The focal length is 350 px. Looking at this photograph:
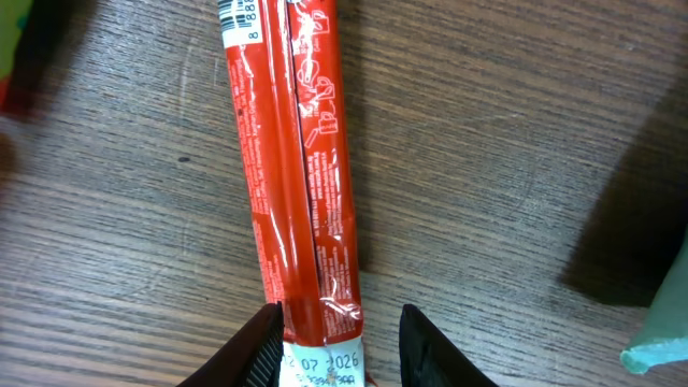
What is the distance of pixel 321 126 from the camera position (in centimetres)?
8.9

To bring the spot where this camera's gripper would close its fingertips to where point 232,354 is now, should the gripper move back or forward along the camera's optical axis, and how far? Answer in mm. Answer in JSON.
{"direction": "back", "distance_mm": 30}

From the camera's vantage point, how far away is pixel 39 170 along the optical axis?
0.334 feet

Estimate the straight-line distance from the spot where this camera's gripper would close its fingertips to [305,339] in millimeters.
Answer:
12

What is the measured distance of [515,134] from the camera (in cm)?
10.0

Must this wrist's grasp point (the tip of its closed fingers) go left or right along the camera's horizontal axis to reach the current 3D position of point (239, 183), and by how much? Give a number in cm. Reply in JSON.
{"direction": "left", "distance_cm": 3.0}

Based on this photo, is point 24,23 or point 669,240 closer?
point 24,23

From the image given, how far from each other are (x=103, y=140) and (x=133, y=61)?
0.080ft

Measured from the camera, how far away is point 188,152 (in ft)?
0.331

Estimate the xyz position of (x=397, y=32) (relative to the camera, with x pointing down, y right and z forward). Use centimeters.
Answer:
(-4.3, 1.5, 9.3)

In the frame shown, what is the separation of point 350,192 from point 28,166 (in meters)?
0.095

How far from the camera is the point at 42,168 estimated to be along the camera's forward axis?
4.00 inches

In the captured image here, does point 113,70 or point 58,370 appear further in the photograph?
point 58,370

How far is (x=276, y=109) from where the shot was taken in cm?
8.7

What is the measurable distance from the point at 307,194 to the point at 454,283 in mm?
57

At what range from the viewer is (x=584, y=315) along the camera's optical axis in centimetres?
11.4

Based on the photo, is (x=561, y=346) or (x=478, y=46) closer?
(x=478, y=46)

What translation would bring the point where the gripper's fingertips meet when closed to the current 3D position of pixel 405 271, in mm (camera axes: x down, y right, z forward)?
(-10, 21, 15)

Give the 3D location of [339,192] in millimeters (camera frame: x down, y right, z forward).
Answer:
(0, 0, 93)

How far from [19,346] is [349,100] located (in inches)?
5.35

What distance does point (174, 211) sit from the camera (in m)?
0.105

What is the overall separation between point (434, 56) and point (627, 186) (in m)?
0.071

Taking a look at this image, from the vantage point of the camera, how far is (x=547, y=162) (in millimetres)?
102

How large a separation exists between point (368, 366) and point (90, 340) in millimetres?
94

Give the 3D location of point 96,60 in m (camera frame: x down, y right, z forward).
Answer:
(-0.036, -0.067, 0.095)
